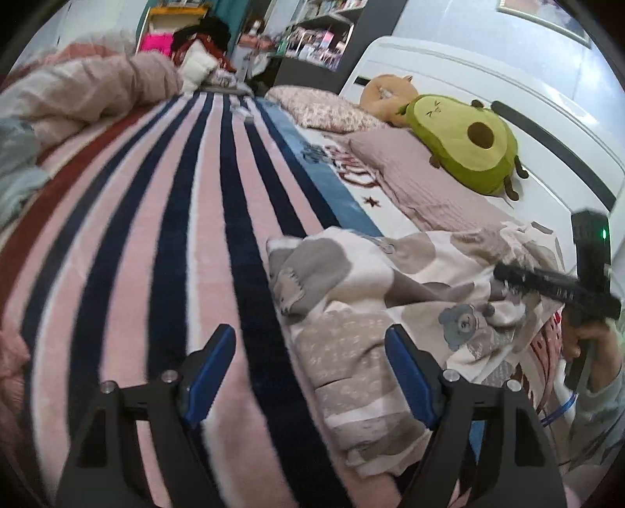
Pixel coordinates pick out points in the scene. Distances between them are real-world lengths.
distance from the spot at pixel [405, 206] to the spot at pixel [201, 434] is roughly 17.9 inches
For the spot at pixel [201, 434] versus the spot at pixel [163, 197], closer to the camera is the spot at pixel [201, 434].
Between the spot at pixel [270, 387] and the spot at pixel [405, 206], the nearer to the camera turns out to be the spot at pixel [270, 387].
The actual distance between the spot at pixel [270, 387] and the spot at pixel [163, 197] is close to 9.9 inches.
Measured from the camera, the spot at pixel [482, 107] is 17.5 inches away.
Along the camera's viewing axis, the spot at pixel [431, 381] is 2.7 inches out.
The camera is separated from the spot at pixel [219, 67] by 47.1 inches.
